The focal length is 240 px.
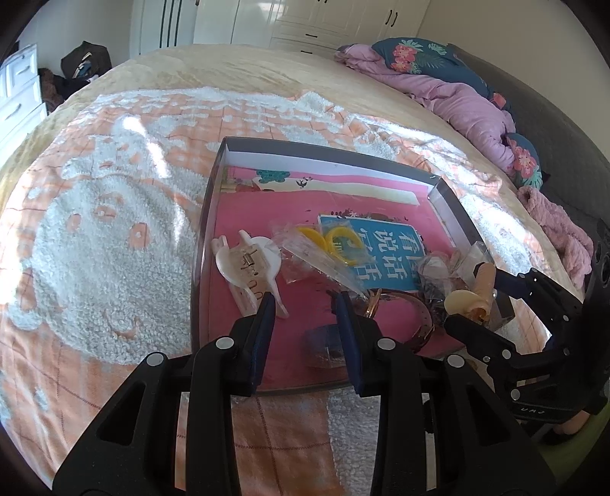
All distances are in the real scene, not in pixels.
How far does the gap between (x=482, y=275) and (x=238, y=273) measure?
0.177 m

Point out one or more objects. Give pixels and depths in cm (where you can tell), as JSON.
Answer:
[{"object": "shallow box", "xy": [207, 213], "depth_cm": 16.2}, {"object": "cream spiral hair tie", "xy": [467, 300]}, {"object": "blue label", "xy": [381, 251], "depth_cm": 21.8}, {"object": "rose-gold bangle", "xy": [415, 316]}]

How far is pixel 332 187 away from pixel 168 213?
0.580ft

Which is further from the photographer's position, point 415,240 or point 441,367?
point 415,240

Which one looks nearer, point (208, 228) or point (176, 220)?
point (208, 228)

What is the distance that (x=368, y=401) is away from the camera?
0.443 feet

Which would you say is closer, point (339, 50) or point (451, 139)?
point (451, 139)

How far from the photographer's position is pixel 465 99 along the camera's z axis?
75.2 centimetres

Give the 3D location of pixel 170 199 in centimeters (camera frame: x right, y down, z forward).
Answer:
(-12.7, -4.2, 19.3)

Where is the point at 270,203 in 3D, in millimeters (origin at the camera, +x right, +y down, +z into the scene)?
(-33, -39, 222)

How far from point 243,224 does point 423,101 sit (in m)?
1.274

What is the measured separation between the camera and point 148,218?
0.175 metres

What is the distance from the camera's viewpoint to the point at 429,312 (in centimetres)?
16.2

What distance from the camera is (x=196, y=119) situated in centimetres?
29.8

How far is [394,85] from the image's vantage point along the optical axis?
1.058 m

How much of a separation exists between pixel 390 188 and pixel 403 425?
0.962 feet

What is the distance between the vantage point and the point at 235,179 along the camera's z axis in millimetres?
231

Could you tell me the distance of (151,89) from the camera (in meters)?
0.368
